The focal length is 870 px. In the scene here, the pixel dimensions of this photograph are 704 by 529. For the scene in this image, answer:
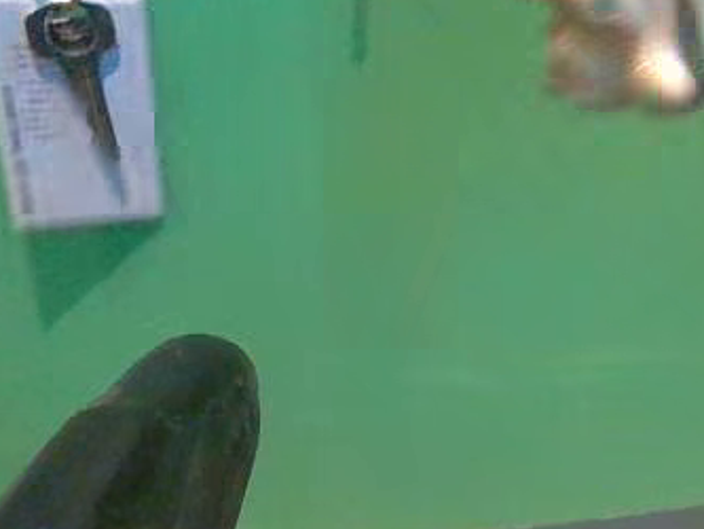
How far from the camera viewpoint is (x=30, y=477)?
0.071 m

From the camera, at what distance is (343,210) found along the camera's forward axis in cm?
36.2

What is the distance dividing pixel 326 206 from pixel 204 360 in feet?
0.884

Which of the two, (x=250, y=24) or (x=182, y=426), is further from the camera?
(x=250, y=24)

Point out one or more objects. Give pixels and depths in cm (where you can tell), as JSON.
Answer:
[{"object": "white card", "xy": [70, 108], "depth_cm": 33.0}, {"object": "single dark key", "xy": [79, 60], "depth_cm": 32.2}, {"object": "cream-coloured charm", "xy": [601, 1]}]

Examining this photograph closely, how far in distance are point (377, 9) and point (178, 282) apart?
0.455 feet

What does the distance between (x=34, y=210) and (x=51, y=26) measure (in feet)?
0.231

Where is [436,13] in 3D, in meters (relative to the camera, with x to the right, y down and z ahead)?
(0.033, -0.093, 0.327)

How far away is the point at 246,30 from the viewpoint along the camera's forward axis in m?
0.327

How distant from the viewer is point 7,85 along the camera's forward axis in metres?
0.324

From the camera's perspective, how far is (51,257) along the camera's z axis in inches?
14.41

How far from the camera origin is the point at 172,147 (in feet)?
1.134

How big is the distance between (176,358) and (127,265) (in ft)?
0.934

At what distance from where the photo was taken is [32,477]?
2.80 inches

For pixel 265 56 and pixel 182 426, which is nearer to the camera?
pixel 182 426

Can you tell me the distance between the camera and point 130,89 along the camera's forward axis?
12.96 inches

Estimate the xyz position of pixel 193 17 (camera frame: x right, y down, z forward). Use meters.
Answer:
(-0.055, -0.087, 0.324)
